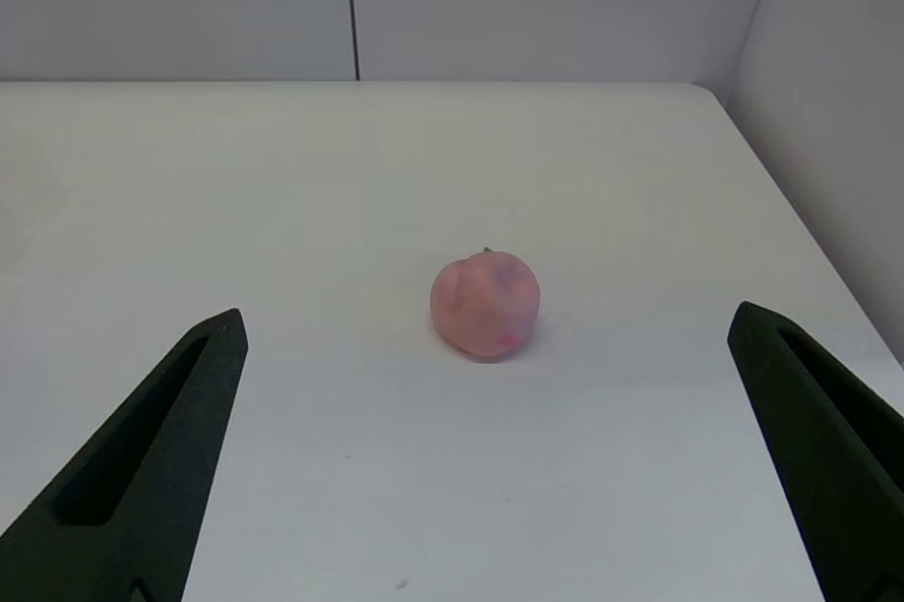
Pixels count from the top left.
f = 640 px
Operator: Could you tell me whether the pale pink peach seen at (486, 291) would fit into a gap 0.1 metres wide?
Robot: Yes
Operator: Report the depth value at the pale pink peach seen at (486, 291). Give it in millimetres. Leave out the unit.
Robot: 363
